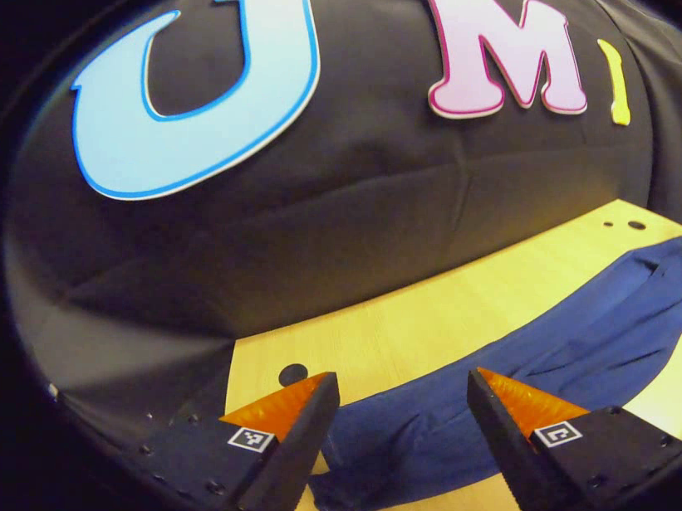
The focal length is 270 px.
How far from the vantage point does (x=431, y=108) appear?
9.50 inches

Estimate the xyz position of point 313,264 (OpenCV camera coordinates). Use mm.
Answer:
(-37, 13, 357)

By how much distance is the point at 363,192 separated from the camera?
11.87 inches

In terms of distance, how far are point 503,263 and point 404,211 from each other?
0.790ft

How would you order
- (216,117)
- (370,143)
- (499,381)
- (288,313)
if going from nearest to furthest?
(499,381) < (216,117) < (370,143) < (288,313)

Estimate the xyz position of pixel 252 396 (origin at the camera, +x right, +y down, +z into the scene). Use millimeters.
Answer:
(-150, 241, 341)

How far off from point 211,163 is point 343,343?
326 millimetres

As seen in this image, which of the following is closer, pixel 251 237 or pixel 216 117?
pixel 216 117

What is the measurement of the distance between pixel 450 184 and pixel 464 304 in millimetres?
209

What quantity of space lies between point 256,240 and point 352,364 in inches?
8.98

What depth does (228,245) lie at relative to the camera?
311mm

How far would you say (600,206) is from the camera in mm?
422

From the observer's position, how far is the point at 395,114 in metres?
0.244

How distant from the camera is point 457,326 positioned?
1.117 ft

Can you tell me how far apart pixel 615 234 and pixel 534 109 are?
38.2 centimetres

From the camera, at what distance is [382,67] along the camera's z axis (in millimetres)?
208

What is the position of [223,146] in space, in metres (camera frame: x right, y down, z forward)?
(-0.124, -0.119, 0.227)

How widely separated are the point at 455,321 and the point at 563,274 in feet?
0.730

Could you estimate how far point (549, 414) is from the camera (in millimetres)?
63

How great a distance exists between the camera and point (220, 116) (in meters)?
0.206

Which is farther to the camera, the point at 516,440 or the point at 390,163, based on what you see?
the point at 390,163

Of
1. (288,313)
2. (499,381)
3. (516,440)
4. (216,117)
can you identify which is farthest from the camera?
(288,313)

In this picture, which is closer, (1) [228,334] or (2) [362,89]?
(2) [362,89]
